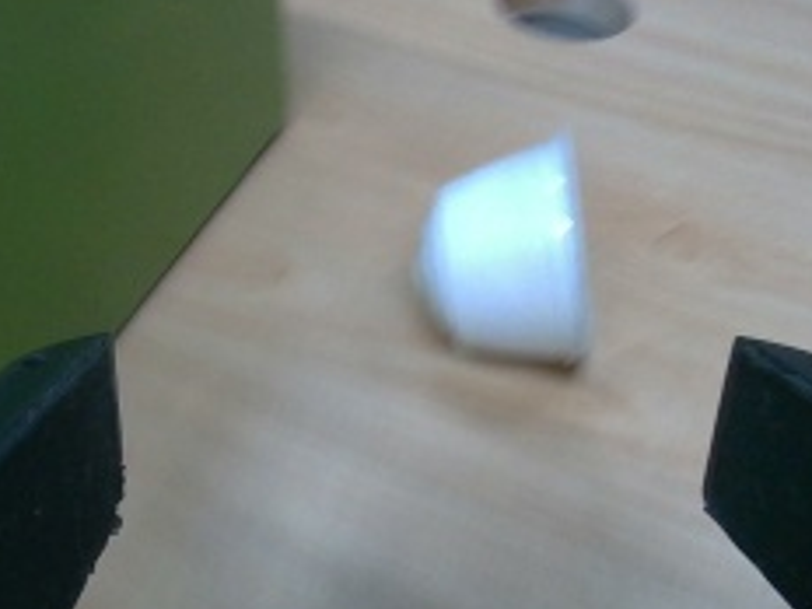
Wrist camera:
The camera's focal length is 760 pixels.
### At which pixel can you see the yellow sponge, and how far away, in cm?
not found

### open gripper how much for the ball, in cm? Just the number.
no ball visible

